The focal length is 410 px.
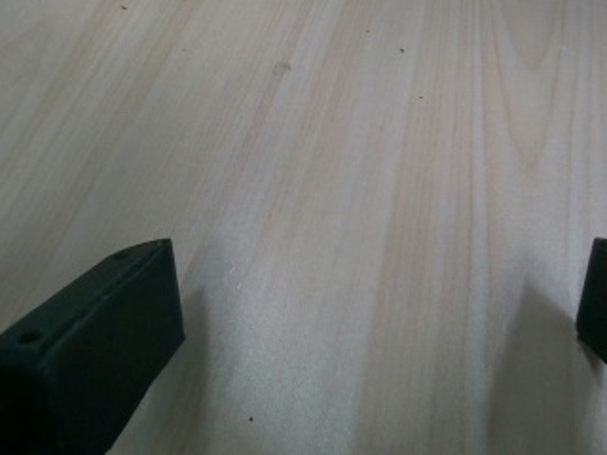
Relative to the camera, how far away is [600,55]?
0.430ft

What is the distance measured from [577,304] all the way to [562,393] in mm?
22

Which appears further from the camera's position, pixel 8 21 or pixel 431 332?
pixel 8 21

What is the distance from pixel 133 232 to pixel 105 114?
0.144 feet

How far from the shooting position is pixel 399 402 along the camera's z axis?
89mm

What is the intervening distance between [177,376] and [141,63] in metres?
0.102

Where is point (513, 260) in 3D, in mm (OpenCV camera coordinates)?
(54, 9, 101)

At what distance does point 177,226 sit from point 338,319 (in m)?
0.049

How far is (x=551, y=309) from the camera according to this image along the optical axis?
0.311ft

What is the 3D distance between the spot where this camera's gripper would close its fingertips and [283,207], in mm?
28

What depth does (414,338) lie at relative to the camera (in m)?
0.095

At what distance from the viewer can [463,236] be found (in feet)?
0.345

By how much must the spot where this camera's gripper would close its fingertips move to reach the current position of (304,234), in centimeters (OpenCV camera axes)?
(-1.9, -0.6, -0.4)

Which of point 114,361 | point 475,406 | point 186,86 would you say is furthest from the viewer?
point 186,86

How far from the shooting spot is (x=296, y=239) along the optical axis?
0.354ft

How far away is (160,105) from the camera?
0.132 metres

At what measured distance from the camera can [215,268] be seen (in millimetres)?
106

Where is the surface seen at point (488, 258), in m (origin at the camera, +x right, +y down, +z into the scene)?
(0.048, 0.008, 0.102)

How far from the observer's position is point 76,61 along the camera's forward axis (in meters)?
0.143

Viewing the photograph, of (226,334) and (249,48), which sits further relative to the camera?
(249,48)

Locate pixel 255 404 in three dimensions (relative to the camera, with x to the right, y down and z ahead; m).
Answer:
(-0.010, 0.039, 0.091)

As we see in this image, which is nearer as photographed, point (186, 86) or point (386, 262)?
point (386, 262)

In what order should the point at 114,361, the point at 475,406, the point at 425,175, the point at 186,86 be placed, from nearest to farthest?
the point at 114,361 → the point at 475,406 → the point at 425,175 → the point at 186,86

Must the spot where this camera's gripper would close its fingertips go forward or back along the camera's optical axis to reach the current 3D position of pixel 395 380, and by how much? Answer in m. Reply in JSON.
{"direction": "back", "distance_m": 0.021}

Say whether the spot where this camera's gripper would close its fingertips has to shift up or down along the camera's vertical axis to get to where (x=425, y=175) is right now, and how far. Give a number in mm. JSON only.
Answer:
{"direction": "up", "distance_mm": 22}
